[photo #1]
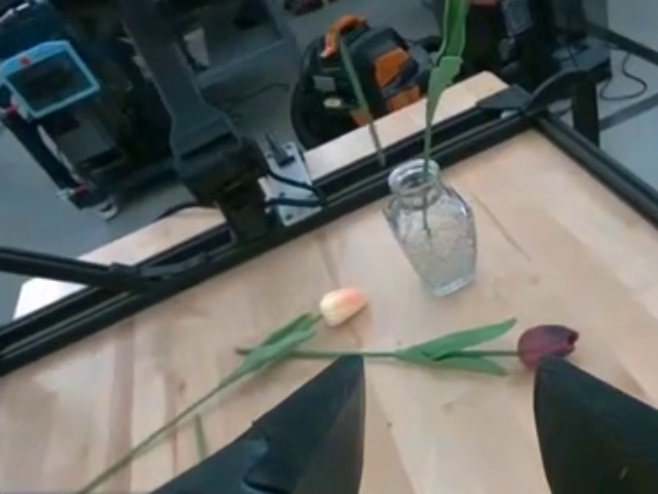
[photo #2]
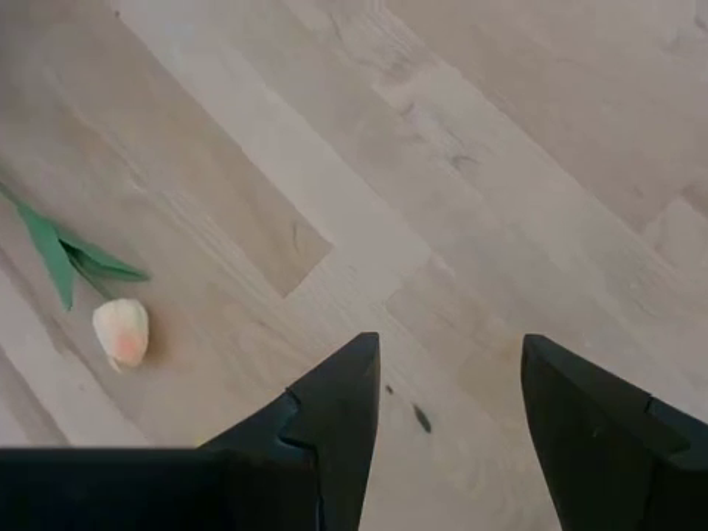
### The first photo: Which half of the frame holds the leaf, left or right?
right

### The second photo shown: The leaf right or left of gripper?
left

